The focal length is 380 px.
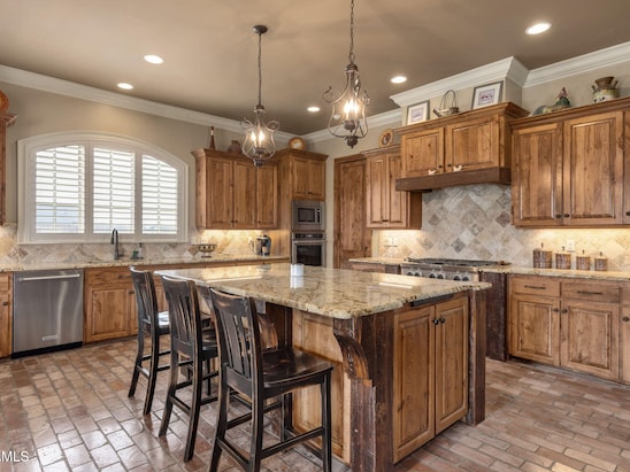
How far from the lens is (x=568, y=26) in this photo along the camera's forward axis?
341 centimetres

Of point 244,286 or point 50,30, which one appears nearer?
point 244,286

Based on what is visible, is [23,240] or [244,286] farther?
[23,240]

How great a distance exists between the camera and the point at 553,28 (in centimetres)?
342

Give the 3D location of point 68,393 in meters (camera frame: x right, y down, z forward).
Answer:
(-1.95, 1.24, 2.93)

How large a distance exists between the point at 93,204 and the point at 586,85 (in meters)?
5.69

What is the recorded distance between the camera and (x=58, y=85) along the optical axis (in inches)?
171

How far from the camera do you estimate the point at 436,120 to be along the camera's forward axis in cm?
451

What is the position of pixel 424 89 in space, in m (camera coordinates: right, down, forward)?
(1.34, -1.81, 4.77)

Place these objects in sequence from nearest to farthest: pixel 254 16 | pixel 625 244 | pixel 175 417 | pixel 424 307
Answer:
pixel 424 307
pixel 175 417
pixel 254 16
pixel 625 244

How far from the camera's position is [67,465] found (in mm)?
2028

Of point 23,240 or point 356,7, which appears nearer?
point 356,7

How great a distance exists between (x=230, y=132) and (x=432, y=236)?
11.4 feet

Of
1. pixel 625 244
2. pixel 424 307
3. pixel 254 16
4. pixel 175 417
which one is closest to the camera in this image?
pixel 424 307

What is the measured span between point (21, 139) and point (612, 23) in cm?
592

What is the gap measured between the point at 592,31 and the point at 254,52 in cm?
305

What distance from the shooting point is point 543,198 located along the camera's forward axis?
3.96 m

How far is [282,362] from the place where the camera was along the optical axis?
6.57 ft

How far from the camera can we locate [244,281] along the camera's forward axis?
2.60 metres

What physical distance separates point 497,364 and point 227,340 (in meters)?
3.01

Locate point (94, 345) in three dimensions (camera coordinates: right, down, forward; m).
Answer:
(-2.48, 1.23, 4.19)

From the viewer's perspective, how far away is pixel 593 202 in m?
3.68

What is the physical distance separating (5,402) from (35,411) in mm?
350
